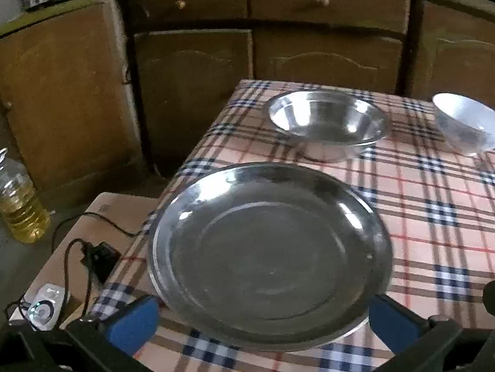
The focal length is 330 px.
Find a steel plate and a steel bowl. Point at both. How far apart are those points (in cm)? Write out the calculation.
Steel plate: pixel (265, 255), depth ≈ 29.8 cm
Steel bowl: pixel (326, 124), depth ≈ 44.7 cm
Offset across the image ≈ 19.1 cm
Depth offset = 44.7 − 29.8 = 14.9 cm
Distance = √(offset across the image² + depth offset²) = √(19.1² + 14.9²) = 24.2 cm
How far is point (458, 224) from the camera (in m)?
0.327
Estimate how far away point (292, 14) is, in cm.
64.4
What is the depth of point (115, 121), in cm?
93.0
